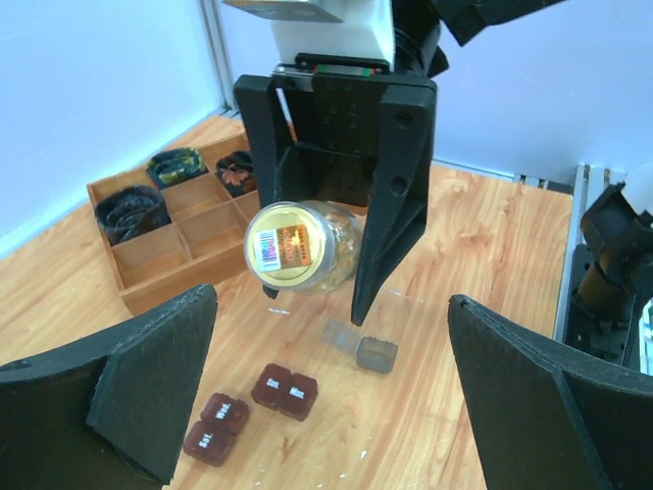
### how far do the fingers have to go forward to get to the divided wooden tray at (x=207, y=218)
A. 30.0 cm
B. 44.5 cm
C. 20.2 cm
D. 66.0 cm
A.

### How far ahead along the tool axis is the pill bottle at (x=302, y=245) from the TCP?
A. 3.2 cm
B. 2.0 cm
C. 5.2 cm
A.

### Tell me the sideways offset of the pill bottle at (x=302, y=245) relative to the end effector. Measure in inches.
0.5 in to the left.

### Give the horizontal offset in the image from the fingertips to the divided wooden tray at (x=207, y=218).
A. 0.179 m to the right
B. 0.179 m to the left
B.

